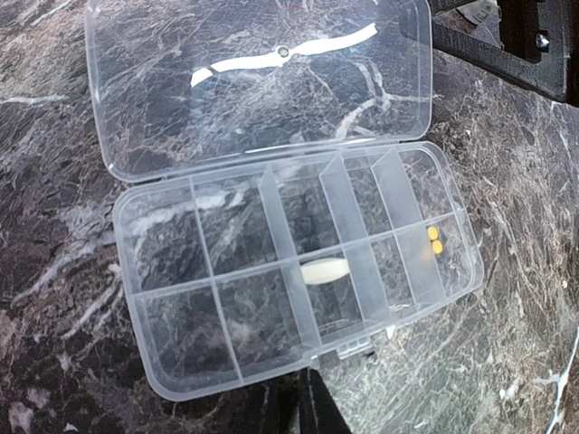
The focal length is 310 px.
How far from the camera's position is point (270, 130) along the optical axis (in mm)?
123

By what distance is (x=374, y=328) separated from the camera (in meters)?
0.11

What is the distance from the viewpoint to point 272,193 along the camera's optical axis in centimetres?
11.6

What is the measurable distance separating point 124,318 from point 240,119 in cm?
8.7

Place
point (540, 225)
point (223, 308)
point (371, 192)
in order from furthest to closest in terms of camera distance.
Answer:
point (540, 225) > point (371, 192) > point (223, 308)

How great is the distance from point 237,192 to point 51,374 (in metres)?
0.10

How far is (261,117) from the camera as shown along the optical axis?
12.4 centimetres

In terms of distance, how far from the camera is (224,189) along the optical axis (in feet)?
0.37

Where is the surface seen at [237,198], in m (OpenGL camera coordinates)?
(-0.016, 0.007, -0.112)

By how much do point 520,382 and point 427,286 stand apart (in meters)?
0.09

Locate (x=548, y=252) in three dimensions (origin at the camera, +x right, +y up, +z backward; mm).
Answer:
(172, -22, -148)

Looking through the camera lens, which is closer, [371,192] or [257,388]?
[257,388]

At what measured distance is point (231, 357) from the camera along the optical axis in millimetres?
96

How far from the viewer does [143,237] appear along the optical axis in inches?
3.95

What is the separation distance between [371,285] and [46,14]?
0.730 ft

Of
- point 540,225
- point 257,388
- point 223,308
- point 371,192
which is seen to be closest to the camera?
point 257,388

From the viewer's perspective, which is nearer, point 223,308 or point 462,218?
point 223,308

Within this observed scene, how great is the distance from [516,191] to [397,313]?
120 millimetres

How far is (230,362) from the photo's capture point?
9.6cm

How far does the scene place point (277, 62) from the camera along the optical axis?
135 mm

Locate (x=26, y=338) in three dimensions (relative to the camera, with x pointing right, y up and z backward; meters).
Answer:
(-0.091, -0.043, -0.079)

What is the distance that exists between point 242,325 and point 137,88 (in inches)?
4.15

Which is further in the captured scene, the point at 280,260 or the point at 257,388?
the point at 280,260
